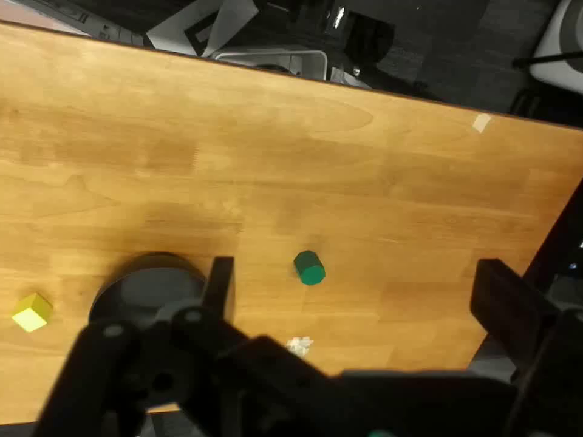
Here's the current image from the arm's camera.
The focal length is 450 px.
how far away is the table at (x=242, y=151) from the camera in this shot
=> 56.4 centimetres from the camera.
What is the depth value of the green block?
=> Depth: 65.3 centimetres.
